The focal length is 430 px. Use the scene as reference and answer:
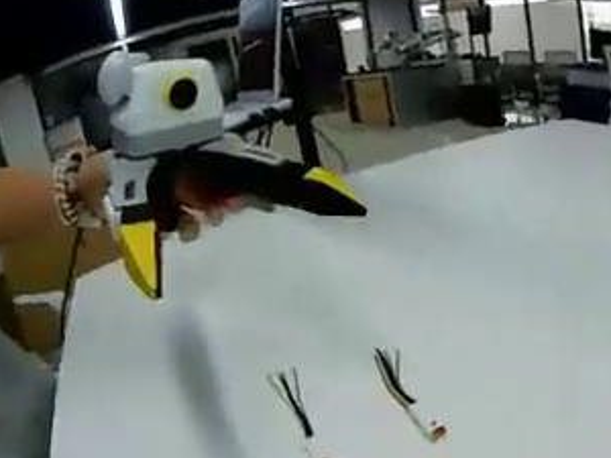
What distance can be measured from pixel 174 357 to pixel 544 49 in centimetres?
582.6

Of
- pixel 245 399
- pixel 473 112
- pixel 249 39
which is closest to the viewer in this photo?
pixel 245 399

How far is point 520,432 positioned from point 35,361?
1.421 feet

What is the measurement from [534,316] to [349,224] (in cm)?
28.4

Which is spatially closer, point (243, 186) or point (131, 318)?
point (243, 186)

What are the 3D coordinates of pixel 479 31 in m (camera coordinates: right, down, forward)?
(1.838, -2.273, 4.164)

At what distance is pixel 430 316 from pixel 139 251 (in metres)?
0.226

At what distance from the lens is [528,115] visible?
14.367 feet

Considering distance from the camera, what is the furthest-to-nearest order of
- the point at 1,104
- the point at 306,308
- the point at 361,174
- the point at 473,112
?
the point at 1,104 → the point at 473,112 → the point at 361,174 → the point at 306,308

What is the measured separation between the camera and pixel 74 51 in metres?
5.572

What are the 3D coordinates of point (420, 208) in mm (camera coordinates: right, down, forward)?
(148, -29, 546)

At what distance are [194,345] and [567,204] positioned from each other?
1.519 feet

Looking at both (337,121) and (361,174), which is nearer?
(361,174)

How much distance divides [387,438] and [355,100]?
5.474m

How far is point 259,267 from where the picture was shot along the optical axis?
486 millimetres

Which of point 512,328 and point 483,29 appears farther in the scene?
point 483,29

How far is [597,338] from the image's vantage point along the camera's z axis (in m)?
0.252

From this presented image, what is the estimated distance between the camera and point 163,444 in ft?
0.844

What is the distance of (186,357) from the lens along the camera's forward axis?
35.1 centimetres

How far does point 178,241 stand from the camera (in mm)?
646

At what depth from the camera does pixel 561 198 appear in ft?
1.635

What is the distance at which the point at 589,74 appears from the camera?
3.371m

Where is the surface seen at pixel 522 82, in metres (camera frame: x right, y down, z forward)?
(2.689, -1.995, 4.828)
